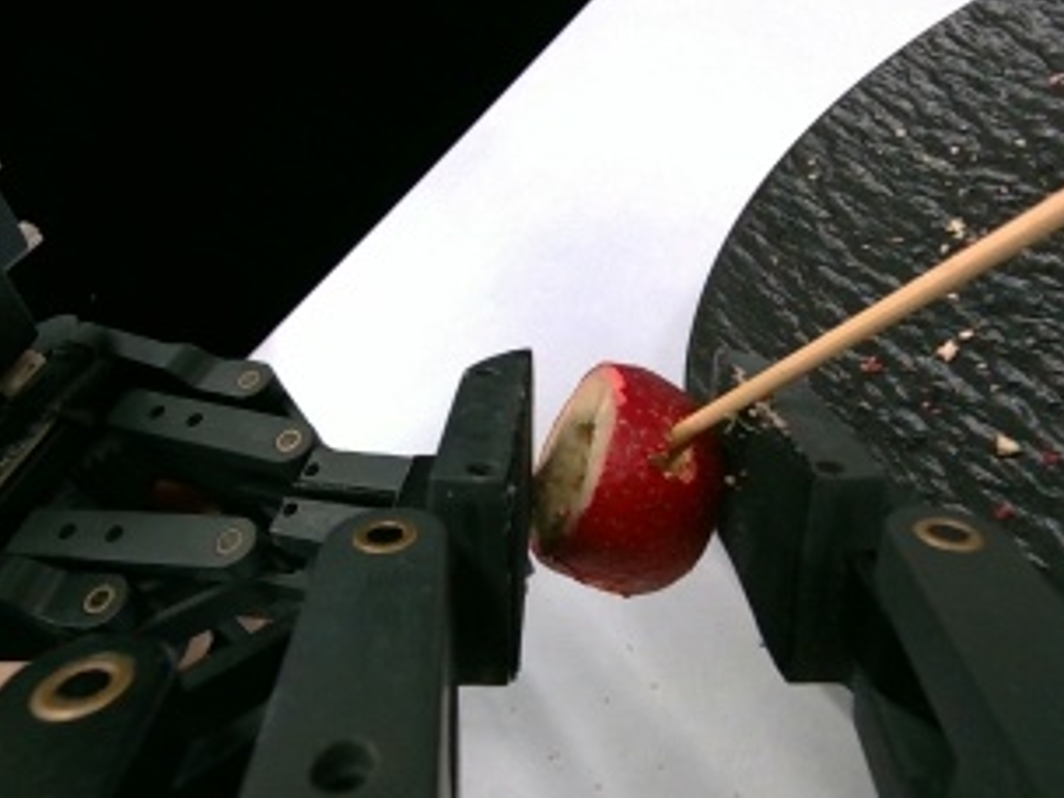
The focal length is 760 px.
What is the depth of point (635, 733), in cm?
16.8
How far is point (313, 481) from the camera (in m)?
0.14
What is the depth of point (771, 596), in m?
0.08
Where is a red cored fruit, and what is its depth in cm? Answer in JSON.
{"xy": [624, 502], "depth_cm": 8.6}
